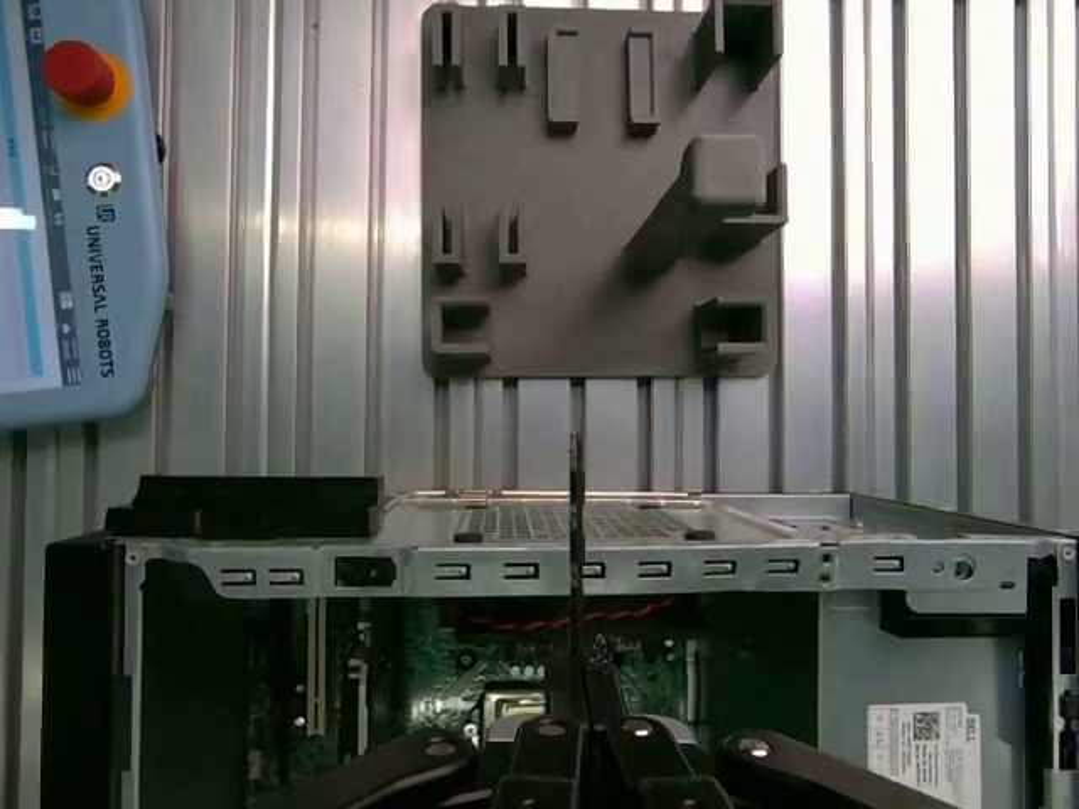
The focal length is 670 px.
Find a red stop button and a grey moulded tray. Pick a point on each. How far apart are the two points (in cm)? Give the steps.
Red stop button: at (80, 76), depth: about 32.5 cm
Grey moulded tray: at (604, 181), depth: about 38.9 cm
Difference across the image: about 26.6 cm
Depth difference = 38.9 - 32.5 = 6.4 cm
Total distance = sqrt(difference across the image^2 + depth difference^2) = sqrt(26.6^2 + 6.4^2) = 27.4 cm
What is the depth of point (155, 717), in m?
0.229
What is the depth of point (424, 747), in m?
0.107
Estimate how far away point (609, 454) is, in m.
0.391
